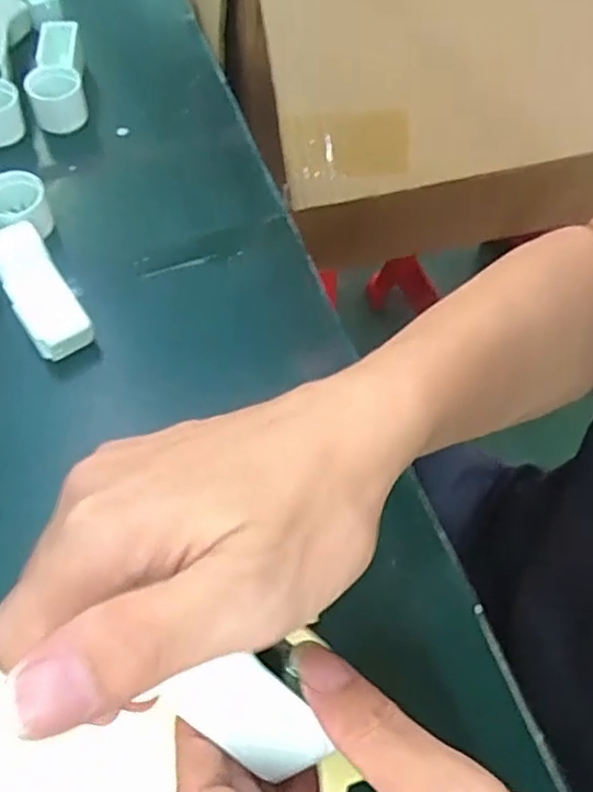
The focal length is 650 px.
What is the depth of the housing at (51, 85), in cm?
51.8
